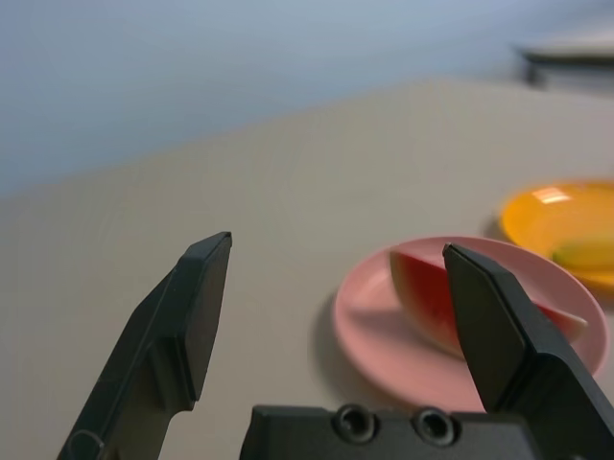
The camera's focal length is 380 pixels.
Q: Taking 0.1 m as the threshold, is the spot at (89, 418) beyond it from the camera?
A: No
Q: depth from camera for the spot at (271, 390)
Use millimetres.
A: 280 mm
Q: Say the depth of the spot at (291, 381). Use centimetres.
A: 28.3 cm
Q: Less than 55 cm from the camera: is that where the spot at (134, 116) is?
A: No
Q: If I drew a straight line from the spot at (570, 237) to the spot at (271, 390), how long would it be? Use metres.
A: 0.288 m
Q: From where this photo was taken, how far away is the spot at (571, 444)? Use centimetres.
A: 7.2 cm
